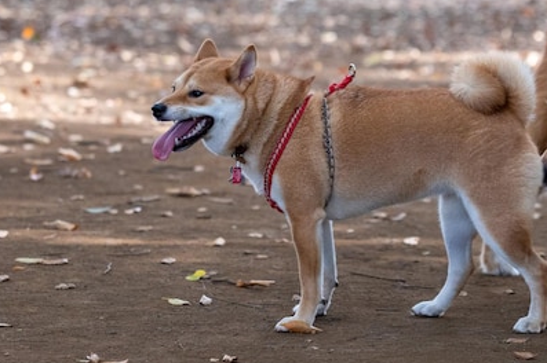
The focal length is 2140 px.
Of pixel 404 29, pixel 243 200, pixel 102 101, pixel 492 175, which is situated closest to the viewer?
pixel 492 175

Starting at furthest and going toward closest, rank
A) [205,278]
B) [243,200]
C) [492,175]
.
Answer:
[243,200]
[205,278]
[492,175]

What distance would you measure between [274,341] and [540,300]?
1154 millimetres

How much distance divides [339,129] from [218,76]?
570mm

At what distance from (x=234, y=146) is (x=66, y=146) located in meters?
6.12

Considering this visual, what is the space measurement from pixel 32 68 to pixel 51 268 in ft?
32.2

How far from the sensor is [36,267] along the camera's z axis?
10604 mm

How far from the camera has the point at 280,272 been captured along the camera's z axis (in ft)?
35.0

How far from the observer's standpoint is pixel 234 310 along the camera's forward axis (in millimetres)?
9615

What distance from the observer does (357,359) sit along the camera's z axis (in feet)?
27.8

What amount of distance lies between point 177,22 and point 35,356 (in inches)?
640

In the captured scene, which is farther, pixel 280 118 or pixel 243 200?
pixel 243 200

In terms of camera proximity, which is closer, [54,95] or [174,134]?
[174,134]

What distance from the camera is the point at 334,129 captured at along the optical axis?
9234 millimetres

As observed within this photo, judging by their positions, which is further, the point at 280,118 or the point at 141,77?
the point at 141,77

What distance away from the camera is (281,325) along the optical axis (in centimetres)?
906

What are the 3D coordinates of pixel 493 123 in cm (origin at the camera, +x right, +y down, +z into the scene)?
(92, -24, 893)

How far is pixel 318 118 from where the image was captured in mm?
9276

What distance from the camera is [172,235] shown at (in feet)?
38.3

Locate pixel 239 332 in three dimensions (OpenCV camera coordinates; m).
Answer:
(-0.15, 0.64, 9.08)

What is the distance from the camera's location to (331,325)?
30.4ft

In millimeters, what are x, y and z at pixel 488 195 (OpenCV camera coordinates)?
(879, 59, 8788)

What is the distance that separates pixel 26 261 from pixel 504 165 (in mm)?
2965
